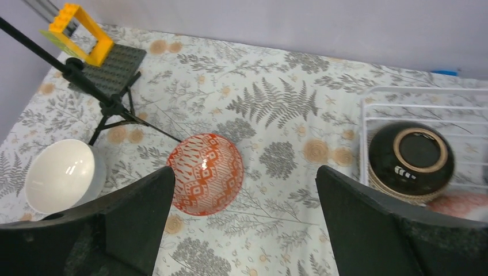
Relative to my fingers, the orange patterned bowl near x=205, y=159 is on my left.
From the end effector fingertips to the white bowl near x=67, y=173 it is 16.1 inches.
